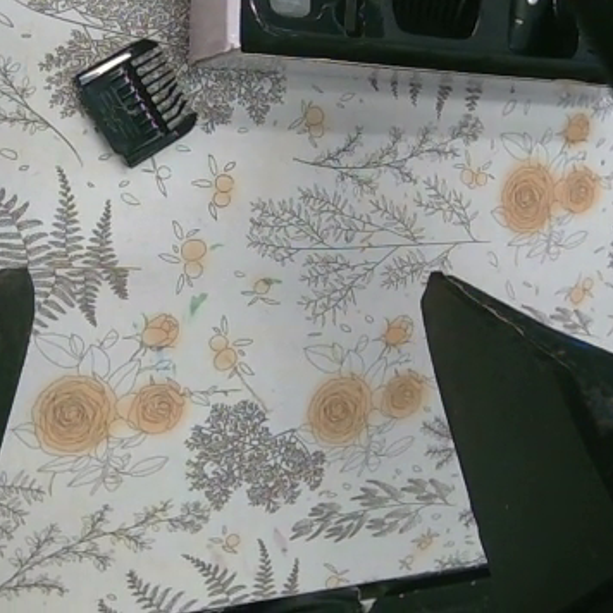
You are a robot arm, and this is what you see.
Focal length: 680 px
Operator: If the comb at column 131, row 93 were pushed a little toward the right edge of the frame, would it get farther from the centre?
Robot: No
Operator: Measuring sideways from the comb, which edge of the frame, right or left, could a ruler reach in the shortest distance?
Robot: Left
